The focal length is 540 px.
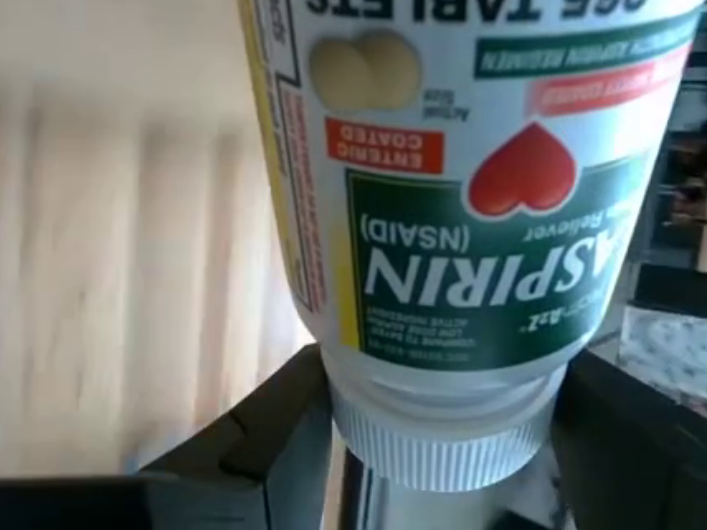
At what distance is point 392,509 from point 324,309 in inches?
18.58

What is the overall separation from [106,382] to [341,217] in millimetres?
253

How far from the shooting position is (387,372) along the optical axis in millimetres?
73

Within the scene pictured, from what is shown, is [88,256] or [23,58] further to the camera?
[88,256]

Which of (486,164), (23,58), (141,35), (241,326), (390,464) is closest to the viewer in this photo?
(486,164)

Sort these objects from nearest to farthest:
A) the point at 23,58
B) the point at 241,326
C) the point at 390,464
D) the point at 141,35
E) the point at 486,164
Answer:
the point at 486,164, the point at 390,464, the point at 23,58, the point at 141,35, the point at 241,326

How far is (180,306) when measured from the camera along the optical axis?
0.978 ft

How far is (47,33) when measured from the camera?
21.5cm

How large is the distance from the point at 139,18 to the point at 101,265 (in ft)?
0.370

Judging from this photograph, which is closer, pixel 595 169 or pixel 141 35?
pixel 595 169

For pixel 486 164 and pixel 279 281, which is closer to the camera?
pixel 486 164

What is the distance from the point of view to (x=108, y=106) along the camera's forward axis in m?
0.249

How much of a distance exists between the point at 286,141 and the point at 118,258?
0.232 metres

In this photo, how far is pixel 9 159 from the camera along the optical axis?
8.87 inches

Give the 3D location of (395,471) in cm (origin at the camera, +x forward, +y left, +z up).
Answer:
(9.0, -0.7, -3.5)

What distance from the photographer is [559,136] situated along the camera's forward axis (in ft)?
0.173

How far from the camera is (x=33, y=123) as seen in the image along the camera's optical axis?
9.01 inches

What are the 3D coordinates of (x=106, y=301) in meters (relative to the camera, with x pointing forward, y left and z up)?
(0.268, 0.119, -0.018)

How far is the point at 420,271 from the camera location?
0.063m

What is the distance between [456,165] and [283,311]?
0.307 meters

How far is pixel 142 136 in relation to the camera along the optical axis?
0.265 m

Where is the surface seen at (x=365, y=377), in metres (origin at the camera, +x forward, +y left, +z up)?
(0.076, -0.002, -0.016)

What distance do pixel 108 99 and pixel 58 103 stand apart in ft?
0.069
